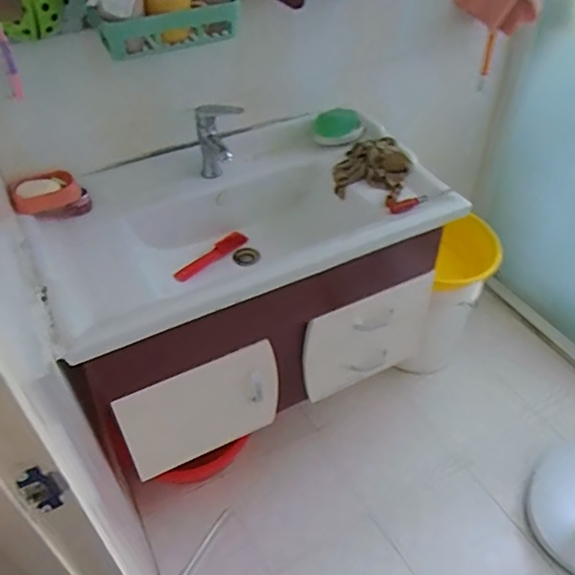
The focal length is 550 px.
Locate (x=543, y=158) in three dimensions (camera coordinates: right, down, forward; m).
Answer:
(0.701, -0.354, 1.513)

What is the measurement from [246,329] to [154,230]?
12.80 inches

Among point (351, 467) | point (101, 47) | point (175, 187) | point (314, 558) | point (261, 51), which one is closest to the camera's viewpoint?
point (101, 47)

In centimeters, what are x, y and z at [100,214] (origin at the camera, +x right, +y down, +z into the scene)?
(-38.8, -15.1, 114.8)

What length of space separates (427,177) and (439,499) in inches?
33.15

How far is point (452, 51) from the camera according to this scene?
1542mm

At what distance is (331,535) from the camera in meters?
1.395

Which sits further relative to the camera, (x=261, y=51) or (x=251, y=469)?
(x=251, y=469)

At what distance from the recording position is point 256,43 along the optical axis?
1.072m

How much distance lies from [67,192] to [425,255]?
2.453 feet

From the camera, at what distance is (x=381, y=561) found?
136.1cm

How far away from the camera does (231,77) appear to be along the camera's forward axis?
44.17 inches

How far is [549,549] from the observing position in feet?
4.415

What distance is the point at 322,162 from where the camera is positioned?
1296 mm

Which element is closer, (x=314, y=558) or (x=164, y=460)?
(x=164, y=460)

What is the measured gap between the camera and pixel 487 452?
5.108 feet

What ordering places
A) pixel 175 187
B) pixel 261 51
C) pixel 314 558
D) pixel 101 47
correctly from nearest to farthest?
pixel 101 47 → pixel 261 51 → pixel 175 187 → pixel 314 558

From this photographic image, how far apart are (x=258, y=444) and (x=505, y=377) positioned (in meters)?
0.811

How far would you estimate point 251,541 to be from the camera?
4.509 feet

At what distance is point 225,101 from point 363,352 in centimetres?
64.2

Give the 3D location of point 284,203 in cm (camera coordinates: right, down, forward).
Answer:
(-0.7, -19.4, 127.8)

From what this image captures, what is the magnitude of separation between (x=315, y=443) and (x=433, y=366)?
46.6cm

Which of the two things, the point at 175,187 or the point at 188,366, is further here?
the point at 175,187
